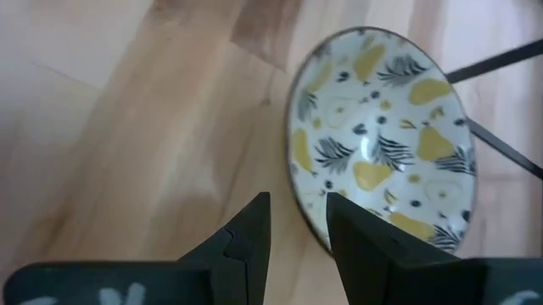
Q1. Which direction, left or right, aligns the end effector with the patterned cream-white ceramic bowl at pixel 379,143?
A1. right

